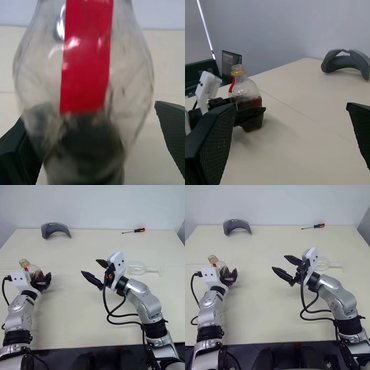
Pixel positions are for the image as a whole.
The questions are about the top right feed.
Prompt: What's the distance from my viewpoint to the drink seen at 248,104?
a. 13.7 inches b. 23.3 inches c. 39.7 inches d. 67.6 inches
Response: a

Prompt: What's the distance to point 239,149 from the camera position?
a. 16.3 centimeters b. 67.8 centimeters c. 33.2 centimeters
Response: c

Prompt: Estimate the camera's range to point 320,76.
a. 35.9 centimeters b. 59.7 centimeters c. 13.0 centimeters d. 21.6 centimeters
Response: b

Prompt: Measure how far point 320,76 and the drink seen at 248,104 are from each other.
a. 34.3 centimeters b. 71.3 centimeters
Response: a

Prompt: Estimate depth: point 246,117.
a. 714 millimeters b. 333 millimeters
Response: b

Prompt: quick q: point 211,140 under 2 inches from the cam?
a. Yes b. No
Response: b

